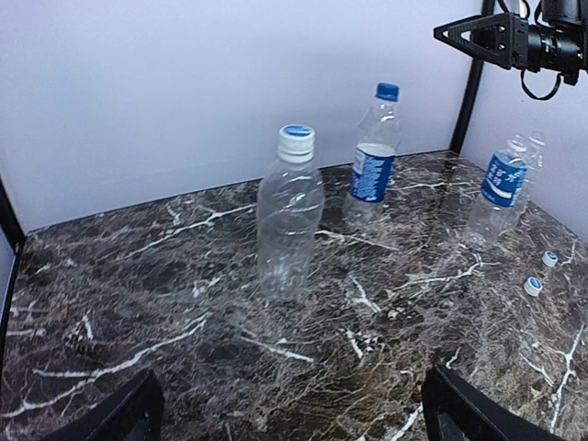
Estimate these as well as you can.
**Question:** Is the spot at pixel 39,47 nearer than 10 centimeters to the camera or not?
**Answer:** No

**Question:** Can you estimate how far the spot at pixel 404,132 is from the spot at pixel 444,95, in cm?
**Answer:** 18.2 centimeters

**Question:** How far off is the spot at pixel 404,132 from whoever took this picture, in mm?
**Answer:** 788 millimeters

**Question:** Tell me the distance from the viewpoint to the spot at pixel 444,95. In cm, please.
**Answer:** 77.7 centimeters

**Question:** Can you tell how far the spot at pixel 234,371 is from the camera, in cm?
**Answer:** 29.9 centimeters

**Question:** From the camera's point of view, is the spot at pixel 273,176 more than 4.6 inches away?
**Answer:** Yes

